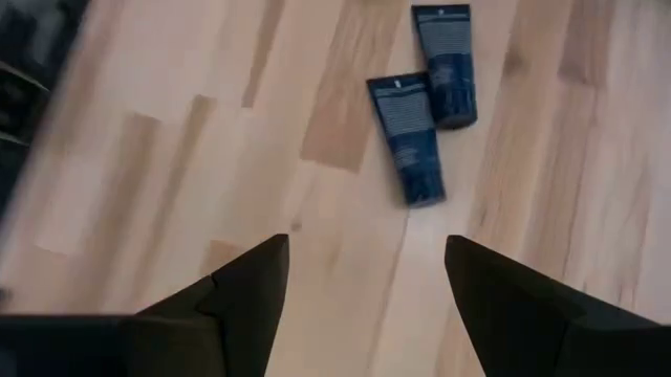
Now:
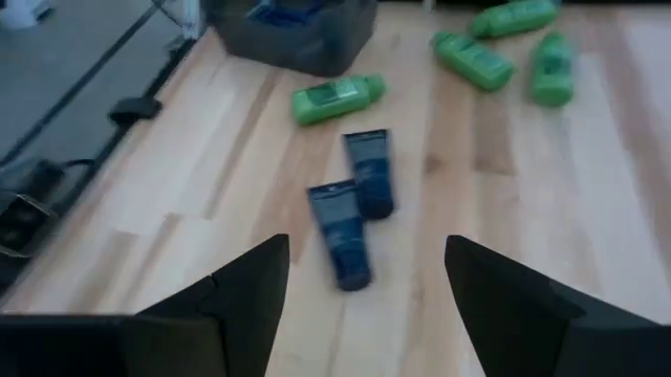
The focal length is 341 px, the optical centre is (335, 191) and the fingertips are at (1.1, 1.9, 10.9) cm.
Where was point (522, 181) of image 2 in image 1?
[609, 100]
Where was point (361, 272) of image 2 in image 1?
[432, 197]
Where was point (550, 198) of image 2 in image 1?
[635, 123]
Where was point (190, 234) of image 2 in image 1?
[228, 124]
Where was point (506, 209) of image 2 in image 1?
[585, 132]
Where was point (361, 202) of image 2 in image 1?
[436, 110]
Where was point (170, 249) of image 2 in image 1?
[207, 143]
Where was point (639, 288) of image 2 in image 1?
out of view
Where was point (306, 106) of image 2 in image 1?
out of view
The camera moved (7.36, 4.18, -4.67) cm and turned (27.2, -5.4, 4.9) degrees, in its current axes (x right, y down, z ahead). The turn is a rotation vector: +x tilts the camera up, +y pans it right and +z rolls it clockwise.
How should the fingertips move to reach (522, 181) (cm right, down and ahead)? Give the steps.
Match in image 1: (609, 100)
Lens distortion: small
Corrected for the turn = (609, 100) rotated by (-27.2, 5.4, -4.9) degrees = (655, 238)
Disparity in x = 655 - 522 = 133 px
Pixels from centre = 655 - 335 = 320 px
Depth = (focal length * move right - pixels from centre * move ahead) / disparity = (341 * 7.36 - 320 * (-4.67)) / 133 = (2509.76 - (-1494.4)) / 133 = 4004.16 / 133 = 30.1 cm
Right of the camera = (x - centre x) * depth / focal length = (522 - 335) * 30.1 / 341 = 16.5 cm
Down from the camera = (y - centre y) * depth / focal length = (181 - 191) * 30.1 / 341 = -0.9 cm
From the fingertips = (right, down, depth) - fingertips = (16.5, -0.9, 30.1) - (1.1, 1.9, 10.9) = (15.4, -2.8, 19.2) cm
Would closing now pinch that exact spot? no
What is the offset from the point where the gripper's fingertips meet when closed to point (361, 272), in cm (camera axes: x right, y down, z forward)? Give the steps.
Match in image 1: (432, 197)
Lens distortion: small
Corrected for the turn = (432, 197) rotated by (-27.2, 5.4, -4.9) degrees = (492, 365)
Disparity in x = 492 - 361 = 131 px
Pixels from centre = 492 - 335 = 157 px
Depth = (focal length * move right - pixels from centre * move ahead) / disparity = (341 * 7.36 - 157 * (-4.67)) / 131 = (2509.76 - (-733.19)) / 131 = 3242.95 / 131 = 24.8 cm
Right of the camera = (x - centre x) * depth / focal length = (361 - 335) * 24.8 / 341 = 1.9 cm
Down from the camera = (y - centre y) * depth / focal length = (272 - 191) * 24.8 / 341 = 5.9 cm
From the fingertips = (right, down, depth) - fingertips = (1.9, 5.9, 24.8) - (1.1, 1.9, 10.9) = (0.8, 4.0, 13.9) cm
Would closing now pinch that exact spot? no
